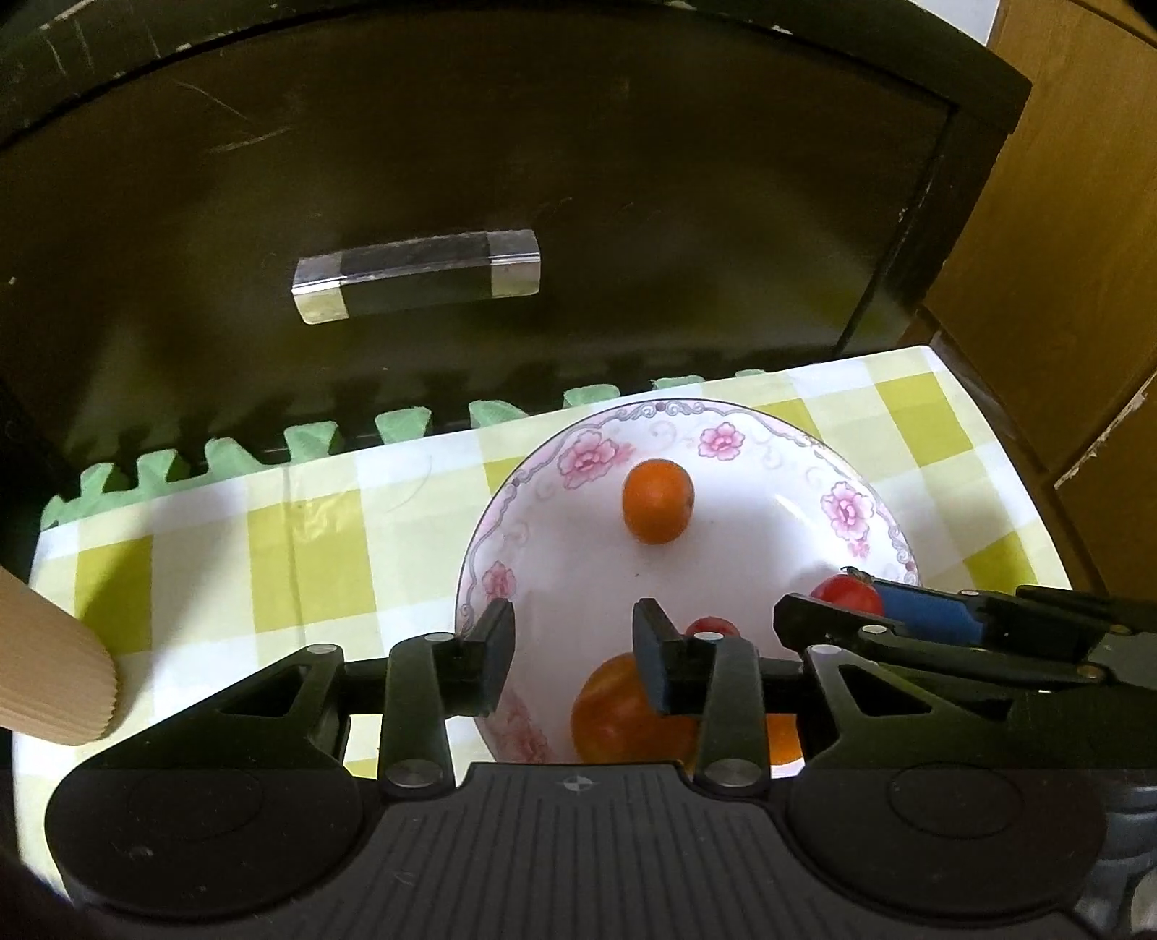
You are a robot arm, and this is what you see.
required jaw opening for the orange fruit @ (656, 491): 3cm.
